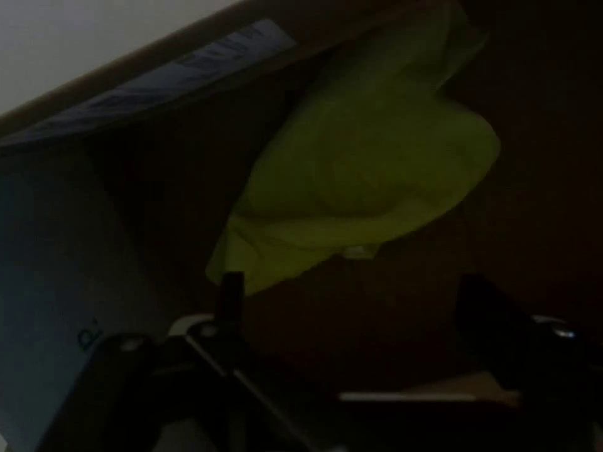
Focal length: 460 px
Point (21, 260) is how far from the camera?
Roughly 27.1 cm.
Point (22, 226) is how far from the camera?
Roughly 28.0 cm.
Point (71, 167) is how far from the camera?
Roughly 34.5 cm.
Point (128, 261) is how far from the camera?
Roughly 37.8 cm.
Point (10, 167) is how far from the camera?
Roughly 28.5 cm.
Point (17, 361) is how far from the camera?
Roughly 24.8 cm.
